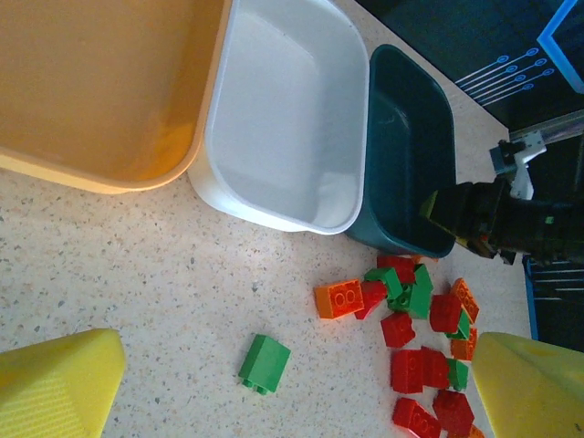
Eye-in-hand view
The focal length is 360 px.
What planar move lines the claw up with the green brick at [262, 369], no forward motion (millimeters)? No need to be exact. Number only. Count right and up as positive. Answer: (-29, -174)
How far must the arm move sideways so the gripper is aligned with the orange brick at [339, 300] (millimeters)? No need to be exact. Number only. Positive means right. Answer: 43
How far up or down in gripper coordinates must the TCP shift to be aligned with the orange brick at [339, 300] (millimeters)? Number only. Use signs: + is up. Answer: -166
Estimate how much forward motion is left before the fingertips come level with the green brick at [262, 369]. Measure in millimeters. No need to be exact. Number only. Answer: 139
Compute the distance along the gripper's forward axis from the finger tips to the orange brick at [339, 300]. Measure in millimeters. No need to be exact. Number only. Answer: 217
